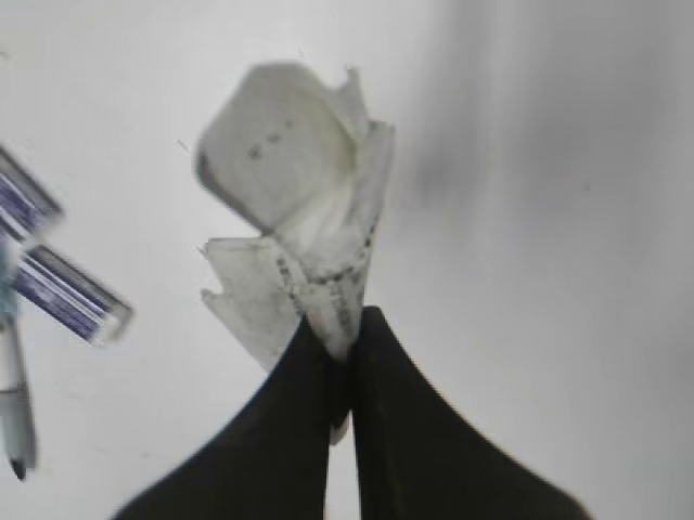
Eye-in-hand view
Estimate the true distance between pixel (600,88) and pixel (101,395).

The distance is about 251 millimeters.

Between pixel (92,150) and pixel (415,195), how far is it?

126 millimeters or so.

ok so pixel (179,372) and pixel (600,88), which one is further away from the camera in this shot

Probably pixel (179,372).

Quick one: how much further out is pixel (101,395) than pixel (451,434)?

183 millimeters.

How far is pixel (92,147) from me, looking through this camera?

206 millimeters from the camera.

Distance of pixel (415,195) from the lens?

206 millimeters from the camera.

